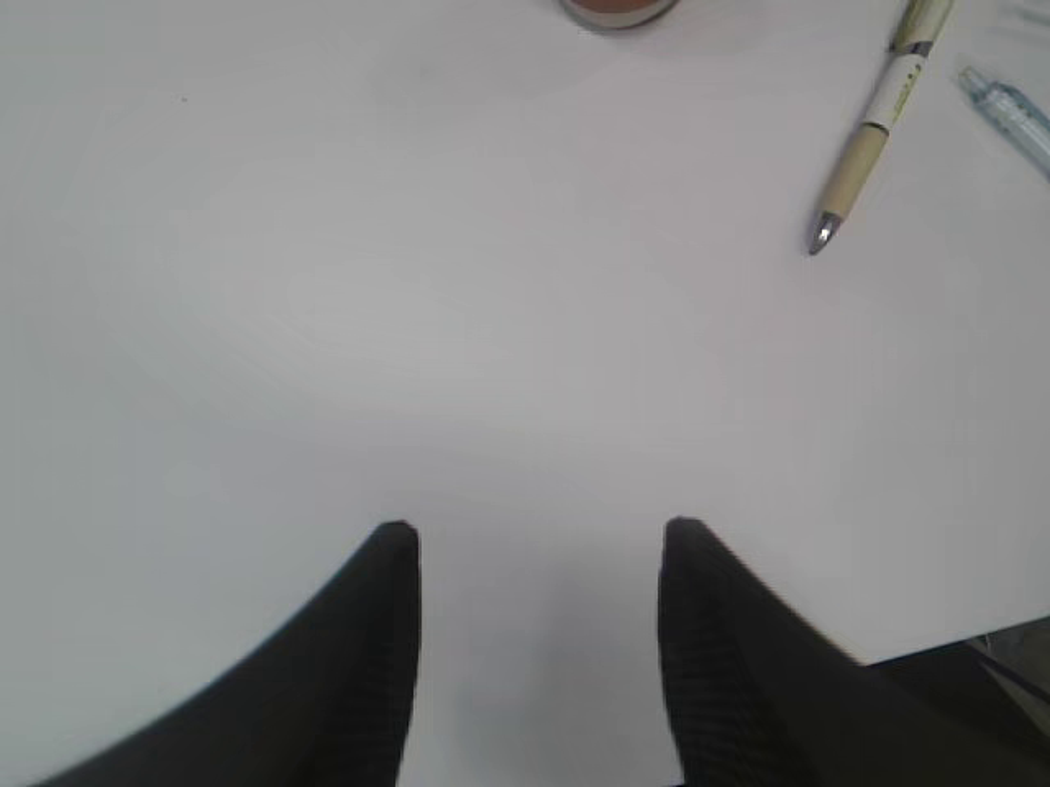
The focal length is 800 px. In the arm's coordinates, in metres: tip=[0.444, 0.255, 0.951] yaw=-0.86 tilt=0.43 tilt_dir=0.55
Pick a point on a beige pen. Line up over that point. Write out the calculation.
Beige pen: pixel (832, 200)
Where the gripper would land: (497, 476)
Error right in the image ≈ 0.127 m
Error up in the image ≈ 0.107 m
Image right, in the arm's axes = (cos(yaw), sin(yaw)) = (cos(-0.86), sin(-0.86)) = (0.652, -0.758)
Image up, in the arm's axes = (-sin(yaw), cos(yaw)) = (0.758, 0.652)
Move = error right · image right + error up · image up = 0.127 · (0.652, -0.758) + 0.107 · (0.758, 0.652) = (0.164, -0.027) m
Goal = tip + move = (0.444, 0.255) + (0.164, -0.027) = (0.608, 0.228) m
Distance to move = √(0.164² + (-0.027)²) = 0.166 m
Already lined up (within 0.02 m)? 0.166 ≥ 0.02, so no
